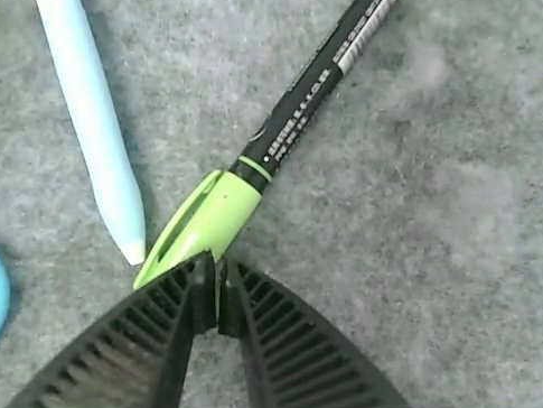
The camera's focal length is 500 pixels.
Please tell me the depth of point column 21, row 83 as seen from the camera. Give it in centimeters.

13.2 cm

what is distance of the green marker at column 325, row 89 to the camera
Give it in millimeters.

134 mm

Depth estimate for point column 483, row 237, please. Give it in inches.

5.8 in

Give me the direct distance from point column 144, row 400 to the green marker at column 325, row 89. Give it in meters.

0.088 m

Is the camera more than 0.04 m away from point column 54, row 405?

yep

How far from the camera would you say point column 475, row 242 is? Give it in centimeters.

14.6 cm

